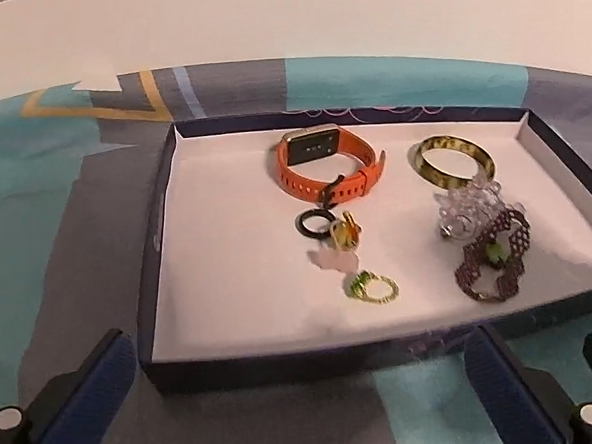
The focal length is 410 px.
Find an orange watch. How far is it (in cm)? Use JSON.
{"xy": [323, 141], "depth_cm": 28.2}
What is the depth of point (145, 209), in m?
0.249
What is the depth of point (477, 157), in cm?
29.6
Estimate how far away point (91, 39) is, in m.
0.296
